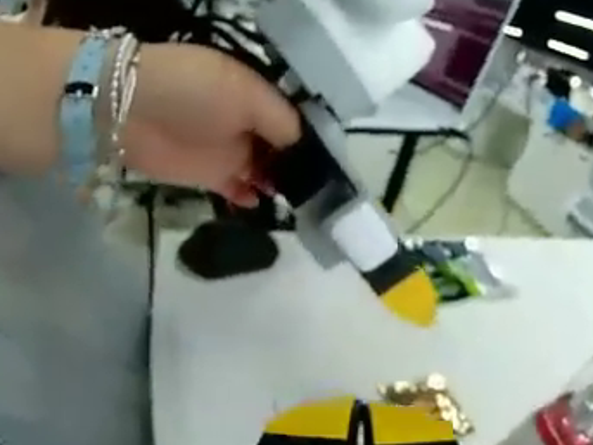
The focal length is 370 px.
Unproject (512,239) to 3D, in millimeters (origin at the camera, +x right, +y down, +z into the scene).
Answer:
(357, 28, 534)

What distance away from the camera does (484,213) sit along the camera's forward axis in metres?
2.433

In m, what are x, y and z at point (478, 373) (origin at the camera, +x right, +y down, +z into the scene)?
(0.164, 0.142, 0.290)

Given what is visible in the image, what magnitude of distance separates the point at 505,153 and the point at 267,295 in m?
3.413

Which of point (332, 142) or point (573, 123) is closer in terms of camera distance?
point (332, 142)

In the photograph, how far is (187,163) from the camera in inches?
6.59

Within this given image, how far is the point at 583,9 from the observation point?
2715 millimetres

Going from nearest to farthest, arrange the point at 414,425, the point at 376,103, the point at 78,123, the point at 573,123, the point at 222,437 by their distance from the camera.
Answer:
1. the point at 414,425
2. the point at 78,123
3. the point at 376,103
4. the point at 222,437
5. the point at 573,123

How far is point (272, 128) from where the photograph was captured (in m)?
0.151

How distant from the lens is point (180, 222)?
5.036 feet

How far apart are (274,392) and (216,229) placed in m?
0.176

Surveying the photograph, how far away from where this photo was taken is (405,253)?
172 mm

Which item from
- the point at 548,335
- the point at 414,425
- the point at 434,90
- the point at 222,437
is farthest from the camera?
the point at 434,90

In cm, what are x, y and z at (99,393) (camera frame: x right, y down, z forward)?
(-13.8, 11.0, 20.1)

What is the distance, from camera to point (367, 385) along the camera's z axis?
0.881 feet

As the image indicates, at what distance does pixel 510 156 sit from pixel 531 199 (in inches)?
28.79

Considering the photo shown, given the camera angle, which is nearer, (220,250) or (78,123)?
(78,123)

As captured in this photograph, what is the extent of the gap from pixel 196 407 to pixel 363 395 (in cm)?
12.8

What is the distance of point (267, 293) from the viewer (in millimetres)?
341

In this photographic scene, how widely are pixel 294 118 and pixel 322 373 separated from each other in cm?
20.5

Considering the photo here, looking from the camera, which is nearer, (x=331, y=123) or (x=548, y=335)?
(x=331, y=123)

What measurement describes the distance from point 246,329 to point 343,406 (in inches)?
8.44

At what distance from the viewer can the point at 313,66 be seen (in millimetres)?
137
